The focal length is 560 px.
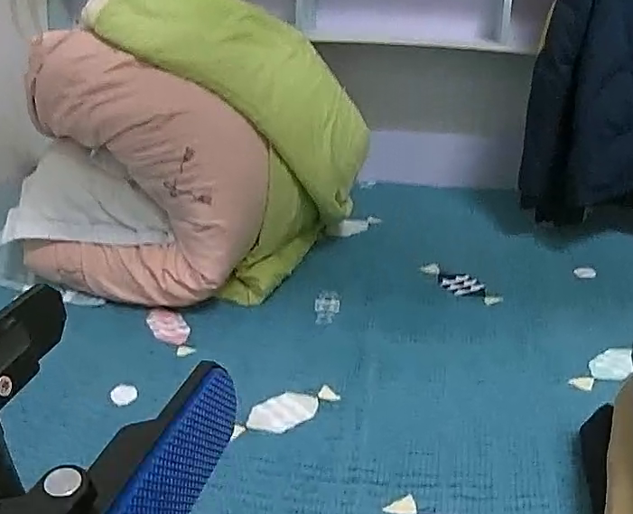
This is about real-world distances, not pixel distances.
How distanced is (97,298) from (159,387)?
11.18 inches

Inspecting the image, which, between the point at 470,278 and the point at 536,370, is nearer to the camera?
the point at 536,370

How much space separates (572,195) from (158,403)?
0.816m

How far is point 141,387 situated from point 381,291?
0.454 meters

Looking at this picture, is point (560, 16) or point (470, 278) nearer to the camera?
point (560, 16)

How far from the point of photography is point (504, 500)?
22.16 inches

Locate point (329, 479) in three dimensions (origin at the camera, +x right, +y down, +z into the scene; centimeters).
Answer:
(0.5, 26.5, 62.4)

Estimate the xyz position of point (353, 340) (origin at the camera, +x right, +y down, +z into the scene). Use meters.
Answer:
(0.056, 0.131, 0.863)

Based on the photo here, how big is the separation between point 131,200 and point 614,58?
89.2 cm

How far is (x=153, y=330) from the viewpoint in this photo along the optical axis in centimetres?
90.5

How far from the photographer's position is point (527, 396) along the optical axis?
71.4 centimetres

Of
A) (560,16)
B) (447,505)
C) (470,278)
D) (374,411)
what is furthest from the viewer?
(470,278)

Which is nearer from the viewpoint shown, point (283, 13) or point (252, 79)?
point (252, 79)

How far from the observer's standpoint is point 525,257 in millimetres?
1048

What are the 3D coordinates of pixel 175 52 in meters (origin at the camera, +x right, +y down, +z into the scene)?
(-0.255, -0.338, 0.879)

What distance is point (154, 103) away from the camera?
33.49 inches

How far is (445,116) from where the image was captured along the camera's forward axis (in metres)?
1.291

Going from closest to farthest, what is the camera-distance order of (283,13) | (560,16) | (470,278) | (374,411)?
(374,411), (560,16), (470,278), (283,13)

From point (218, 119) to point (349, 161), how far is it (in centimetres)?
29.5

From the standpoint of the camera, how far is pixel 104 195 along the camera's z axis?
929 millimetres

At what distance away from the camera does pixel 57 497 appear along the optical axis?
0.079 metres

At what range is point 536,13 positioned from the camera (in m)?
1.078

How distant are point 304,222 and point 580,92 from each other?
1.858ft
